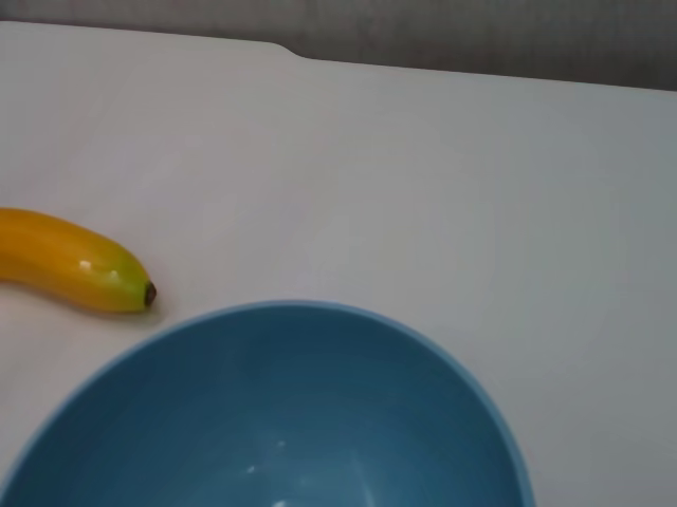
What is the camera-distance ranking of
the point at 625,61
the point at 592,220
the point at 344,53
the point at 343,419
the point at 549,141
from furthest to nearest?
the point at 344,53 > the point at 625,61 > the point at 549,141 > the point at 592,220 > the point at 343,419

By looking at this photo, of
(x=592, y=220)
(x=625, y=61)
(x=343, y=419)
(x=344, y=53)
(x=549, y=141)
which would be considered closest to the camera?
(x=343, y=419)

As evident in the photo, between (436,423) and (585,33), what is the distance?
14.09 inches

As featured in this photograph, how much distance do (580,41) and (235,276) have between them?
317mm

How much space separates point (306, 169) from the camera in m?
0.427

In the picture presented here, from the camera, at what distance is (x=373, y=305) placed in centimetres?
32.3

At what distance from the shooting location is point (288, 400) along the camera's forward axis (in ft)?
0.856

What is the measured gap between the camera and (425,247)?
1.157ft

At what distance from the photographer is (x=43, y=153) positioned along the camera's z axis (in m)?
0.485

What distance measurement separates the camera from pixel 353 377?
254 millimetres

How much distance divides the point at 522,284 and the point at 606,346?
0.169 feet

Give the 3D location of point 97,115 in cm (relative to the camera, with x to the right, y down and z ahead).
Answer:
(-20.1, -11.3, 52.4)

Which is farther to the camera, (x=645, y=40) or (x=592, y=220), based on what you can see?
(x=645, y=40)

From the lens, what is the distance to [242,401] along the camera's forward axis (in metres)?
0.259

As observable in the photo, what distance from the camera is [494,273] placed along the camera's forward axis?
0.331m

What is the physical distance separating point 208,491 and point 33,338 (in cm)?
14.4

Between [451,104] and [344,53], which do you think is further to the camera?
[344,53]

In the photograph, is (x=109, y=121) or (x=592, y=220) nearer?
(x=592, y=220)

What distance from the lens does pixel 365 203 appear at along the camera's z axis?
39.0 cm

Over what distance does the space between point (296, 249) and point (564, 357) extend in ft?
0.509

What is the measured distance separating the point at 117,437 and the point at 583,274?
228 mm

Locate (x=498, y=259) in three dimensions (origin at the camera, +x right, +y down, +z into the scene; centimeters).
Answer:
(8.1, 0.2, 33.8)

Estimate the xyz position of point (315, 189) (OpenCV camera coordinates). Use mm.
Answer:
(-19, -42, 407)
